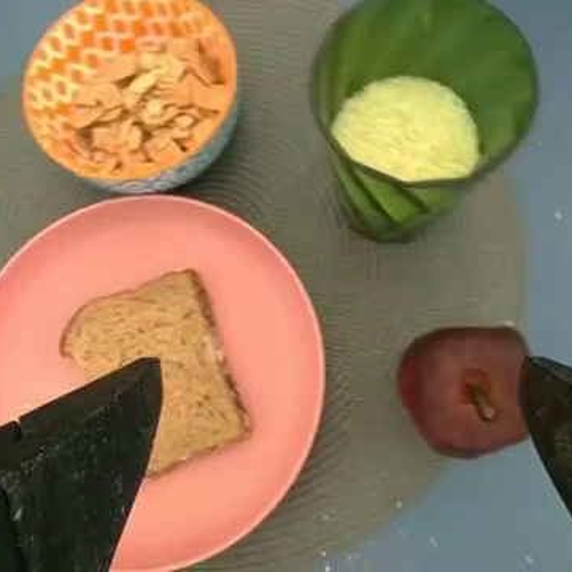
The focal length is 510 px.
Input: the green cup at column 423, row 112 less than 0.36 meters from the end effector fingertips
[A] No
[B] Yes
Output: B
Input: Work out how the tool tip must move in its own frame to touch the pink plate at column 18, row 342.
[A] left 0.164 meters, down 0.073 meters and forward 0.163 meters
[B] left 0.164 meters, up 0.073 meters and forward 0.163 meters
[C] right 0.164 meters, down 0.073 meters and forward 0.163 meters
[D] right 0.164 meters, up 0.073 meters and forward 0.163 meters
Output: A
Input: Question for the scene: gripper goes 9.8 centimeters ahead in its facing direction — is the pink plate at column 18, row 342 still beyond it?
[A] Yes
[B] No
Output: A
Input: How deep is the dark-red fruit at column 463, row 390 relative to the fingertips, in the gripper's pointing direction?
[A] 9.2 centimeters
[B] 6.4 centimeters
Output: A
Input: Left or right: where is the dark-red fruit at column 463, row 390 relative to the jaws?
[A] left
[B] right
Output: B
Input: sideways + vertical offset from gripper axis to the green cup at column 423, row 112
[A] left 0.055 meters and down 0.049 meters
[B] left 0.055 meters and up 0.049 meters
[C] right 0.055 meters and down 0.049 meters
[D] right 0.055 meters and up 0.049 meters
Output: D
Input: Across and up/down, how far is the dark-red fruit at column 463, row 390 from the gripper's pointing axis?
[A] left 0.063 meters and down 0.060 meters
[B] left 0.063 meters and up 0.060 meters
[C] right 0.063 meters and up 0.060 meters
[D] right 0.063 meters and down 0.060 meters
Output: D
